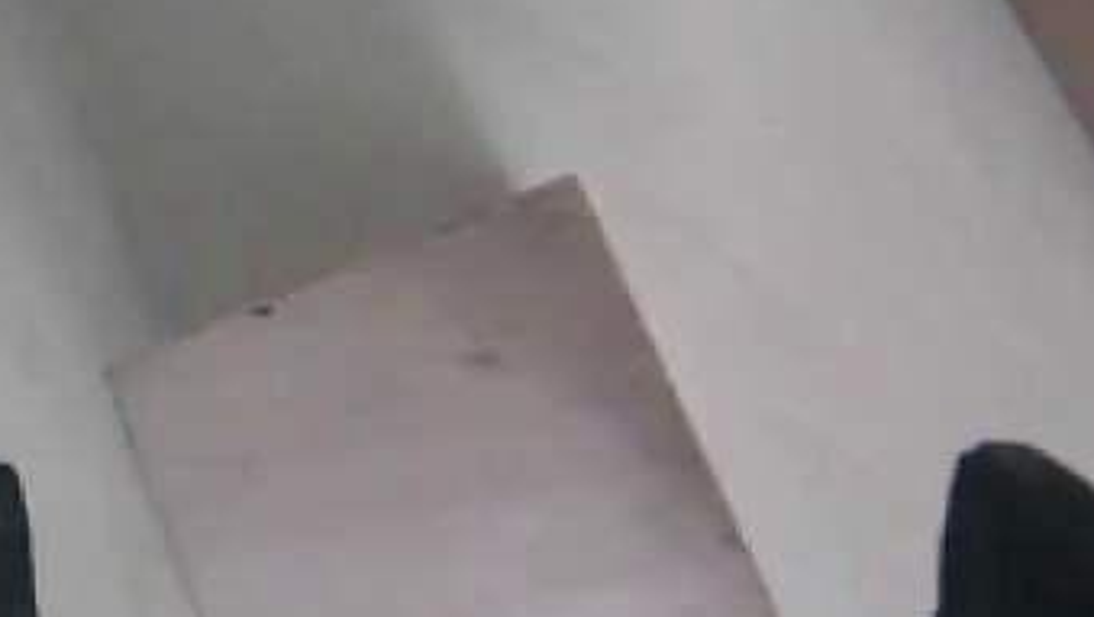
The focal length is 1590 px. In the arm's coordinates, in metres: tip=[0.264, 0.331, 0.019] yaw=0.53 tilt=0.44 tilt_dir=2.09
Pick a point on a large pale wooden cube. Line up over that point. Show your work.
Large pale wooden cube: pixel (450, 528)
Where the gripper would land: (490, 568)
Error right in the image: about -0.003 m
Error up in the image: about 0.003 m
Image right, in the arm's axes = (cos(yaw), sin(yaw)) = (cos(0.53), sin(0.53)) = (0.863, 0.506)
Image up, in the arm's axes = (-sin(yaw), cos(yaw)) = (-0.506, 0.863)
Move = error right * image right + error up * image up = -0.003 * (0.863, 0.506) + 0.003 * (-0.506, 0.863) = (-0.004, 0.001) m
Target = tip + move = (0.264, 0.331) + (-0.004, 0.001) = (0.260, 0.332) m
Distance to move = sqrt((-0.004)^2 + 0.001^2) = 0.004 m
Lined up to begin with (within 0.02 m)? 0.004 < 0.02, so yes
